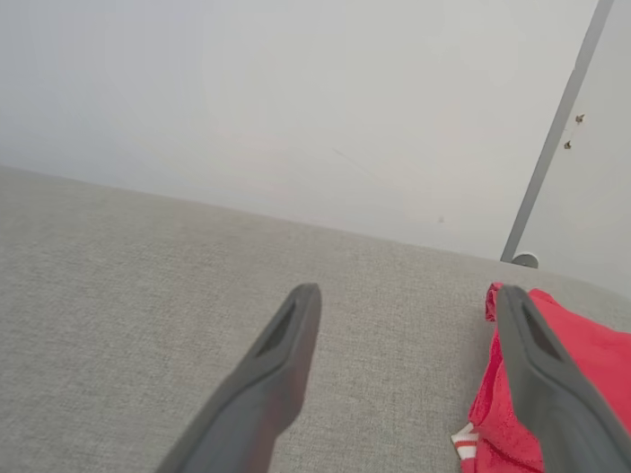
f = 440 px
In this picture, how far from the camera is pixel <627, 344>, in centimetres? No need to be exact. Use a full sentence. The z-distance from the camera to pixel <627, 344> is 26 cm.
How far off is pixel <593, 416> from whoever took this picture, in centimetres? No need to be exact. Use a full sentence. From the viewpoint of this photo, pixel <593, 416> is 7 cm away.
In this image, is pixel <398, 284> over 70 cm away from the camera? No
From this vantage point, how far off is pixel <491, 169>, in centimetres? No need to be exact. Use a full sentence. The range from the camera to pixel <491, 169> is 55 cm.
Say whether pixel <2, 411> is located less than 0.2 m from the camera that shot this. No
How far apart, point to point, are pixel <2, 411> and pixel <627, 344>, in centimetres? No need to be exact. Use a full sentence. The vector from pixel <2, 411> to pixel <627, 344> has a length of 35 cm.
